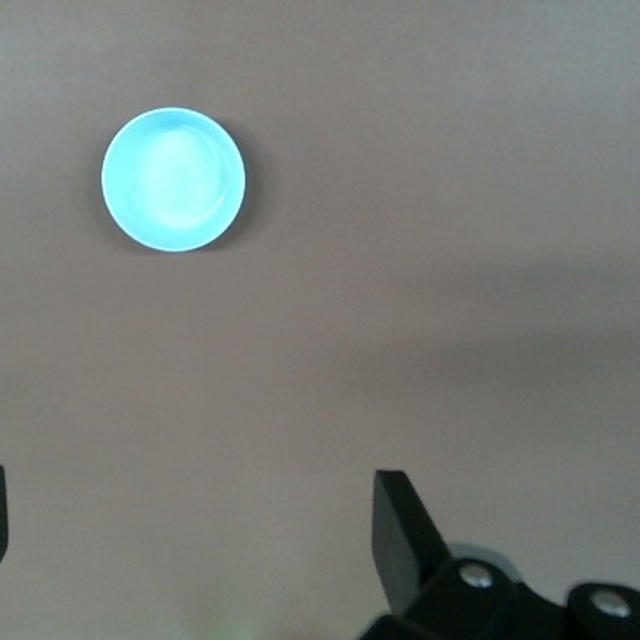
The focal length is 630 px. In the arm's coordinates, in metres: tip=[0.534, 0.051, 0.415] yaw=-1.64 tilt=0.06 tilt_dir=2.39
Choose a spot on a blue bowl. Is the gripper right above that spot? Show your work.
Blue bowl: at (174, 168)
Spot straight below the gripper: (239, 247)
Offset right in the image ≈ -0.057 m
Offset up in the image ≈ 0.071 m
Image right, in the arm's axes = (cos(yaw), sin(yaw)) = (cos(-1.64), sin(-1.64)) = (-0.069, -0.998)
Image up, in the arm's axes = (-sin(yaw), cos(yaw)) = (0.998, -0.069)
Move = offset right × image right + offset up × image up = -0.057 × (-0.069, -0.998) + 0.071 × (0.998, -0.069) = (0.075, 0.052) m
Goal = tip + move = (0.534, 0.051) + (0.075, 0.052) = (0.609, 0.103) m
Length of the move = √(0.075² + 0.052²) = 0.091 m
Lined up (within 0.02 m)? 0.091 ≥ 0.02, so no
